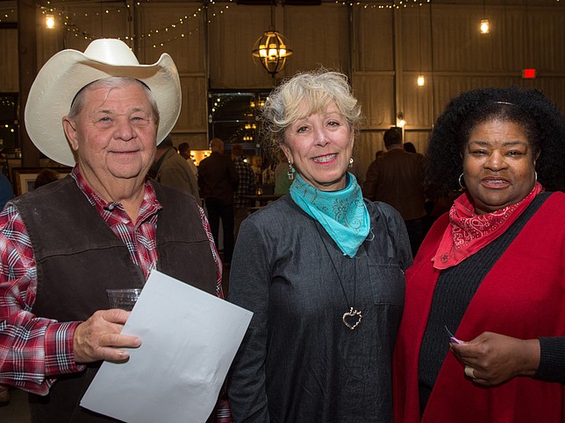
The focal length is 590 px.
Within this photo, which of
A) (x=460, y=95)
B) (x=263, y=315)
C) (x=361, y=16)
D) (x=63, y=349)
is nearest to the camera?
(x=63, y=349)

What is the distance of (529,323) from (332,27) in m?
14.1

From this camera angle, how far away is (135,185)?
1.82 m

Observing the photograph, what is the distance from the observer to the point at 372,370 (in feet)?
5.91

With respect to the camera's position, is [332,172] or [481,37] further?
[481,37]

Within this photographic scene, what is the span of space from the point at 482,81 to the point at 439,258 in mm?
14637

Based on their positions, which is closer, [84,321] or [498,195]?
[84,321]

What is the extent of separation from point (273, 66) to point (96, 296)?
8462 millimetres

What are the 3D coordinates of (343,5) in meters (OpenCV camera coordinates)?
(1.54, -5.21, 14.93)

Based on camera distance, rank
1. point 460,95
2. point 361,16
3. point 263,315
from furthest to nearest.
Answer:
1. point 361,16
2. point 460,95
3. point 263,315

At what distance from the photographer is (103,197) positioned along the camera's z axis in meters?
1.79

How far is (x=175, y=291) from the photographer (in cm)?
143

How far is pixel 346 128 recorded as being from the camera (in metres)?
1.94

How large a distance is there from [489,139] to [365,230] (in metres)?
0.50

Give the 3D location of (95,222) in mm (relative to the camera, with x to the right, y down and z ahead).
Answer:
(-533, 30, 1710)

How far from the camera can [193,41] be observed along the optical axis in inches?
575

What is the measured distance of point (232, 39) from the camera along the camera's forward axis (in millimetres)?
14638

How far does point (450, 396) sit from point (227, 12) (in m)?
14.0

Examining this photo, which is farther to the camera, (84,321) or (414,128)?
(414,128)

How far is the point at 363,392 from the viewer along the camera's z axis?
1794 millimetres

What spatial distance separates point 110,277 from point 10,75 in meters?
14.7

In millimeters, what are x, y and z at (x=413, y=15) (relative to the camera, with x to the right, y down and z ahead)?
(3361, -5035, 15082)

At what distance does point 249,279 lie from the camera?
5.77ft
